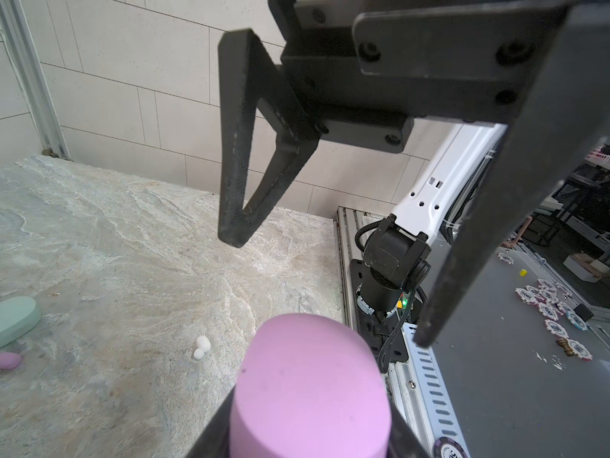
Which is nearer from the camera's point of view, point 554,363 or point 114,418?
point 114,418

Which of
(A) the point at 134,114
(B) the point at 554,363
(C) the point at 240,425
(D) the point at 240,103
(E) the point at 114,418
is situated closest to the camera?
(C) the point at 240,425

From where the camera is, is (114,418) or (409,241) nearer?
(114,418)

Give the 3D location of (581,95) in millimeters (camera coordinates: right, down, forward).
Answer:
(55, -25, 51)

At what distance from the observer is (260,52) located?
10.8 cm

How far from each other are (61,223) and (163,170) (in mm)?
270

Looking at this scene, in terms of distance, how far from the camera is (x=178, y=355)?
30.4 cm

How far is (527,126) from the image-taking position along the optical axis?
2.19 inches

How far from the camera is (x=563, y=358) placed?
0.425 meters

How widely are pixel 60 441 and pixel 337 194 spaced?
61.4cm

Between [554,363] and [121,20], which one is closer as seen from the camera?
[554,363]

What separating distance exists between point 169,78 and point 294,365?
66.1cm

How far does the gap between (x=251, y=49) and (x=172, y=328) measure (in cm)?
32.7

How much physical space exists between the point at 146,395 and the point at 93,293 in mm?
165

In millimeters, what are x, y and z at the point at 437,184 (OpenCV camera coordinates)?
(177, -54, 340)

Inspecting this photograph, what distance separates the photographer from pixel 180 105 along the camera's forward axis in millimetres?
589

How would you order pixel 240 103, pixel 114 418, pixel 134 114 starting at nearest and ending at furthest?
pixel 240 103
pixel 114 418
pixel 134 114

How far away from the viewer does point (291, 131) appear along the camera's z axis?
136 mm

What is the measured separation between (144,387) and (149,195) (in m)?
0.399

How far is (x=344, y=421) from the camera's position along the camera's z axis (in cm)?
6.0

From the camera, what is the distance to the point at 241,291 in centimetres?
40.9

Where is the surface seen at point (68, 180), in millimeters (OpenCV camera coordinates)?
(-497, -95, 548)

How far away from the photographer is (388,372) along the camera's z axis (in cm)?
34.4
